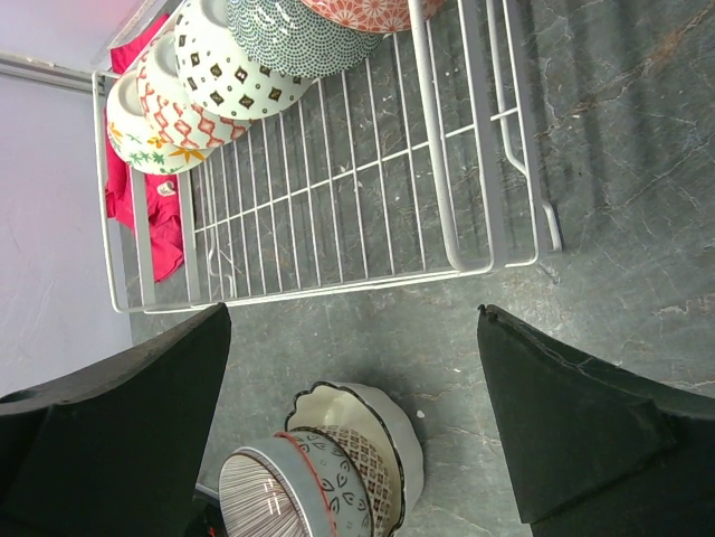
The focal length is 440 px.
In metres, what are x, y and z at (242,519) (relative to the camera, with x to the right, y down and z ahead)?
(-0.091, 0.199, 0.346)

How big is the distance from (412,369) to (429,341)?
0.031 meters

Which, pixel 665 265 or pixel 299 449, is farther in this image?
pixel 299 449

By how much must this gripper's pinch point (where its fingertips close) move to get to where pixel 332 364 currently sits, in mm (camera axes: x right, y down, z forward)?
(-23, 76, 279)

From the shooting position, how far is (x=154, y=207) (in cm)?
67.0

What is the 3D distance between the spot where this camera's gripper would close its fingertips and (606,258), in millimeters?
187

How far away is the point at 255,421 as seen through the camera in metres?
0.529

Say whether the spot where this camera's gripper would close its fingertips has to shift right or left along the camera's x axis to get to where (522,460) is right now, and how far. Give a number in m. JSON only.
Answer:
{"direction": "right", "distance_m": 0.044}

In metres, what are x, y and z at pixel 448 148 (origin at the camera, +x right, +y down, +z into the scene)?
(0.068, -0.091, 0.326)

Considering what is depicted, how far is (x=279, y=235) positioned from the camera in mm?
471

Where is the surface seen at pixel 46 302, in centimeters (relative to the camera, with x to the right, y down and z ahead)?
(-54.9, 5.8, 76.2)

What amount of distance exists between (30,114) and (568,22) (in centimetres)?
88.3

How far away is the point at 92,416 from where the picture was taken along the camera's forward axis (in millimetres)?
72

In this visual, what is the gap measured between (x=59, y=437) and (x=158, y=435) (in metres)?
0.034

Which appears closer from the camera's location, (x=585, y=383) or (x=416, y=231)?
(x=585, y=383)

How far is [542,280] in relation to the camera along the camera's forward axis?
28.5 cm

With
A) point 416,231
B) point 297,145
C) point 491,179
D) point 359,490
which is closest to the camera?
point 491,179

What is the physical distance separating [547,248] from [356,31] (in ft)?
0.605

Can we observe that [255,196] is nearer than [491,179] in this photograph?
No

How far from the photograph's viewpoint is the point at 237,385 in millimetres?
552

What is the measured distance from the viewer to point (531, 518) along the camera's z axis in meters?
0.105

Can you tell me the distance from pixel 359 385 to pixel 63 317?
66.4cm

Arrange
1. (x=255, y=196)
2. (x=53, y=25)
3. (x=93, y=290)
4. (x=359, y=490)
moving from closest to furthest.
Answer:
(x=359, y=490) → (x=255, y=196) → (x=53, y=25) → (x=93, y=290)

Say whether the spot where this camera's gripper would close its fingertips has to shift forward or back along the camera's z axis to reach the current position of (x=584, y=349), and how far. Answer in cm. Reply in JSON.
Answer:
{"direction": "forward", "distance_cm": 12.1}

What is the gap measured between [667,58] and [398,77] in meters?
0.185

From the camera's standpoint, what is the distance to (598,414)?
0.249 ft

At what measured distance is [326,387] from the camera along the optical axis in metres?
0.370
